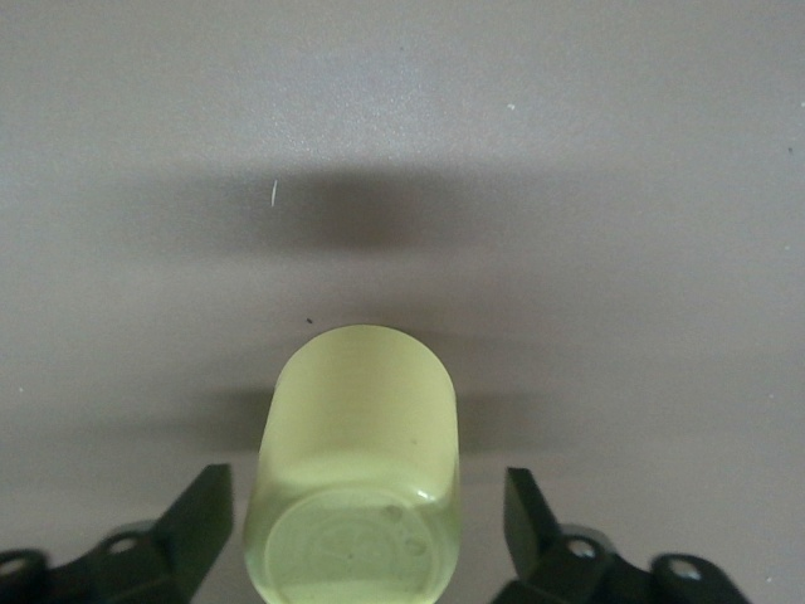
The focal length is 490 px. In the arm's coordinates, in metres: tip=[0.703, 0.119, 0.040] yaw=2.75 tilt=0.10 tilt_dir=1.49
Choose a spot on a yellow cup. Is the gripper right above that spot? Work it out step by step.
Yellow cup: pixel (359, 478)
Going straight down, the gripper lands at: (373, 481)
Gap right in the picture ≈ -0.002 m
Gap up in the picture ≈ 0.027 m
Picture right, in the arm's axes = (cos(yaw), sin(yaw)) = (cos(2.75), sin(2.75)) = (-0.924, 0.382)
Picture up, in the arm's axes = (-sin(yaw), cos(yaw)) = (-0.382, -0.924)
Move = gap right × picture right + gap up × picture up = -0.002 × (-0.924, 0.382) + 0.027 × (-0.382, -0.924) = (-0.008, -0.026) m
New position = tip + move = (0.703, 0.119) + (-0.008, -0.026) = (0.695, 0.093) m
Length of the move = √((-0.008)² + (-0.026)²) = 0.027 m
Lined up (within 0.02 m)? 0.027 ≥ 0.02, so no
